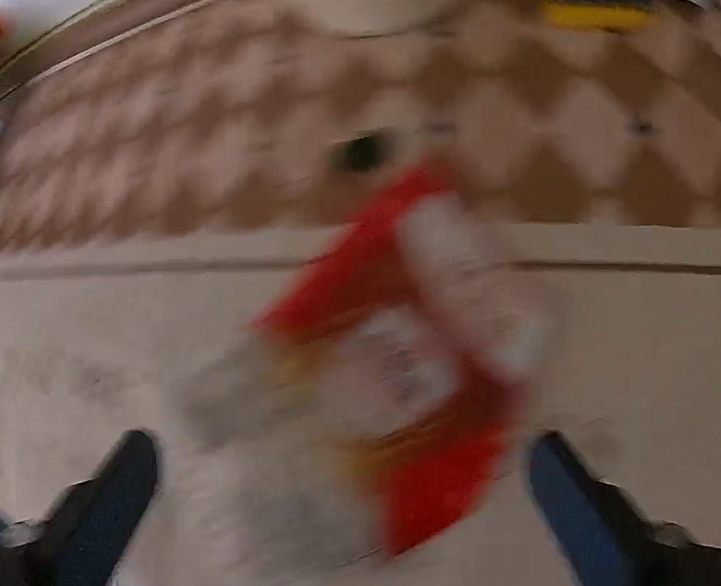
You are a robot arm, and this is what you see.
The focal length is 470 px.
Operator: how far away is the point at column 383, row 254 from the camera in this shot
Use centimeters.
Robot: 25.0
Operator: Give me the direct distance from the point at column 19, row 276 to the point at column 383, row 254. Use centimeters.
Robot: 36.5
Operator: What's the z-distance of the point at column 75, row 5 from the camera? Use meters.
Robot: 0.412
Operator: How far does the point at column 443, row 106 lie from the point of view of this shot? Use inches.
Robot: 10.5
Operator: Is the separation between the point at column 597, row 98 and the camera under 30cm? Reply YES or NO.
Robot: YES
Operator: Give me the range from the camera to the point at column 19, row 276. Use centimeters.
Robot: 37.4
